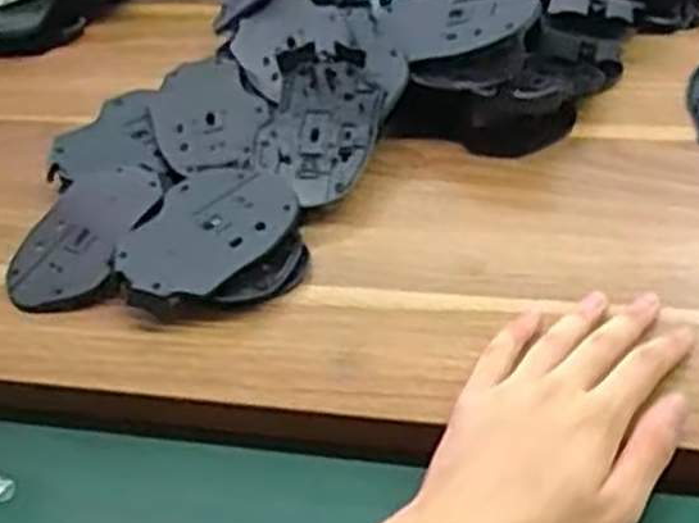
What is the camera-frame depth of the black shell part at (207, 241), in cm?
54.7
